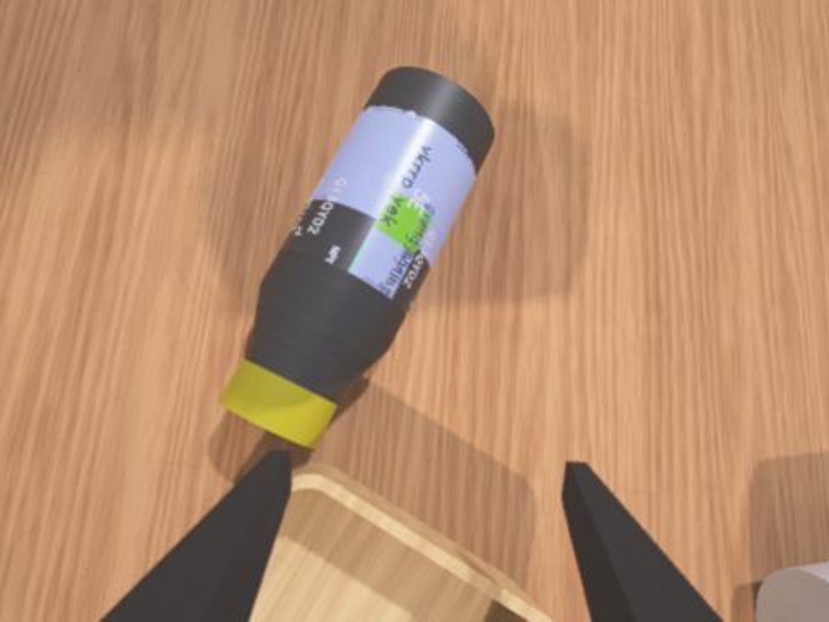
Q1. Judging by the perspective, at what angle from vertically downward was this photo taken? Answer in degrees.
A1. 13°.

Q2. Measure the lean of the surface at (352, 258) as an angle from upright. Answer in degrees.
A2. 88°.

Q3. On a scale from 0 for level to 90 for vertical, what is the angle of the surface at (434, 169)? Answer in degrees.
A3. 25°.

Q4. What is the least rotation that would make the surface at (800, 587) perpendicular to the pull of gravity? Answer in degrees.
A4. 90°.

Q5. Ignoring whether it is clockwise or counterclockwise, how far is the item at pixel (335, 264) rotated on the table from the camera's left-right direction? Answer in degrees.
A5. 64°.

